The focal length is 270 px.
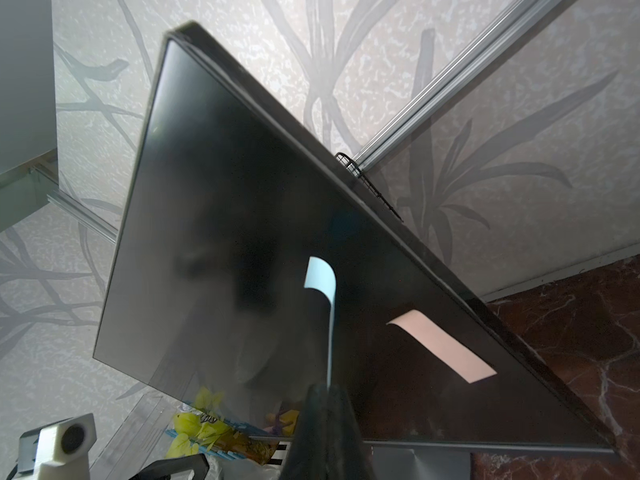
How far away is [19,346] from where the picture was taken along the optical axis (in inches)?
26.16

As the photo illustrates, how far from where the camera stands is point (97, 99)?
0.57 metres

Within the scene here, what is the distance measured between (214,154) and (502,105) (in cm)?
42.2

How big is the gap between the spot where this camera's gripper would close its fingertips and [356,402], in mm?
207

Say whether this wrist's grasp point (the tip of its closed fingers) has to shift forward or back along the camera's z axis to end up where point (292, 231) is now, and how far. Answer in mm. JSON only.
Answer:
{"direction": "forward", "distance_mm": 40}

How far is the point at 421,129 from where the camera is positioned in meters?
0.43

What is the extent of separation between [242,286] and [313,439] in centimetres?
13.0

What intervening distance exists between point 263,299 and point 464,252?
49.1 cm

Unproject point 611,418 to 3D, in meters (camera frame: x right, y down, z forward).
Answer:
(0.358, 0.204, 0.323)

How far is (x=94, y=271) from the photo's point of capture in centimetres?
81.0

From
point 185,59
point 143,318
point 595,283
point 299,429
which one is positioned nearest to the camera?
point 299,429

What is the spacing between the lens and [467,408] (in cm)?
21.0

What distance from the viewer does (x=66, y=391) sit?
681mm

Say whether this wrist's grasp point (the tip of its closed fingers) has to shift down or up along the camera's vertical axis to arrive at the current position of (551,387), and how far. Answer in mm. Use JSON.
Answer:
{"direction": "down", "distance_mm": 33}

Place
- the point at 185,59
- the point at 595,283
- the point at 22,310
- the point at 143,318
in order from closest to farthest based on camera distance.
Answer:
the point at 185,59, the point at 143,318, the point at 595,283, the point at 22,310

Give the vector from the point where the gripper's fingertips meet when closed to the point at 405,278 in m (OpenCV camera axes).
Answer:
(0.040, -0.033, 0.039)

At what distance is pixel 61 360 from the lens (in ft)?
2.29

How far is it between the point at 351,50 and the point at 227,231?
36.2cm

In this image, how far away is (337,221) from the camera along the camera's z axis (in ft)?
0.40

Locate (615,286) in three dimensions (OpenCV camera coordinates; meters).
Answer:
(0.447, 0.066, 0.399)

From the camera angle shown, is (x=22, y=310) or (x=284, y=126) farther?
(x=22, y=310)

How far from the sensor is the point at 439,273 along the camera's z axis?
13.0cm

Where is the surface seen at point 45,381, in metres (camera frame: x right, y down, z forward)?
(-0.671, 0.321, 0.666)

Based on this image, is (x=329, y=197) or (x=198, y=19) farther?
(x=198, y=19)

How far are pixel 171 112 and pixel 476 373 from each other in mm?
217

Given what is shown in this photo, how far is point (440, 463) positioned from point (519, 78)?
1.782 feet

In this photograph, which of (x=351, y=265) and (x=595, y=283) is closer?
(x=351, y=265)
